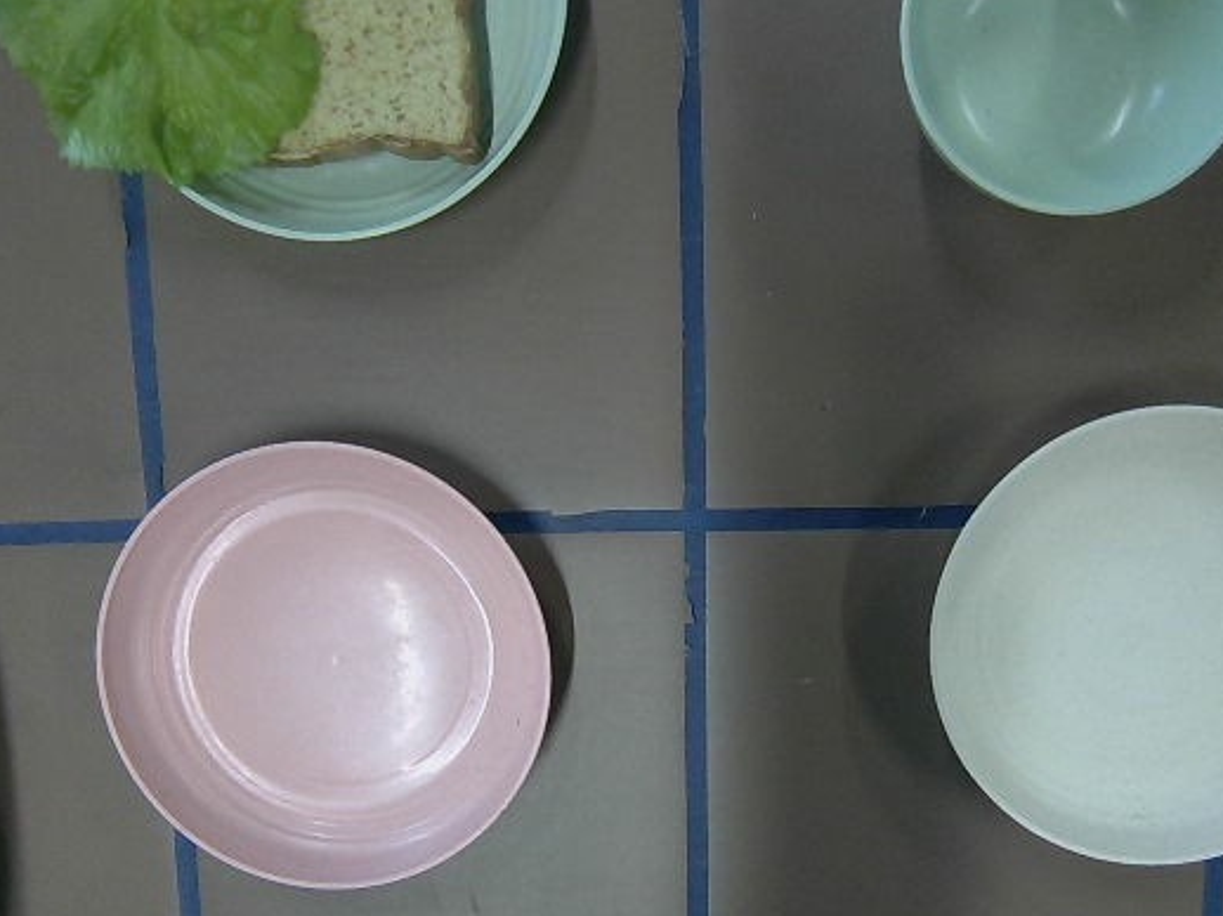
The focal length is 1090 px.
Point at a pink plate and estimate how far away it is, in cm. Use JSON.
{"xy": [324, 666], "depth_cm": 50.1}
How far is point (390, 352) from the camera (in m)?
0.481
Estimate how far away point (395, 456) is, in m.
0.489
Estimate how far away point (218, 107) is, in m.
0.432
